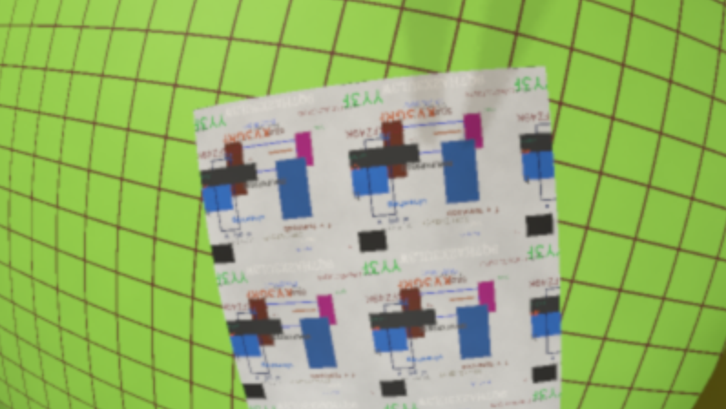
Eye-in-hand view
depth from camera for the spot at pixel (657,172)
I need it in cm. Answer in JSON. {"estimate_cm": 22.7}
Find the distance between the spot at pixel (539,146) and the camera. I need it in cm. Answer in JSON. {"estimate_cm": 23.8}
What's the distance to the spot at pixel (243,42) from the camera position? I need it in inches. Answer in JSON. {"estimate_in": 10.1}
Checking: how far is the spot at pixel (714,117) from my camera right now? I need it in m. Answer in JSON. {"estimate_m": 0.216}
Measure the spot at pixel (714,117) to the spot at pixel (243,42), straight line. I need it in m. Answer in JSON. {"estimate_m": 0.292}
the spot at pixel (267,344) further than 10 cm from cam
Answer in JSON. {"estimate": true}
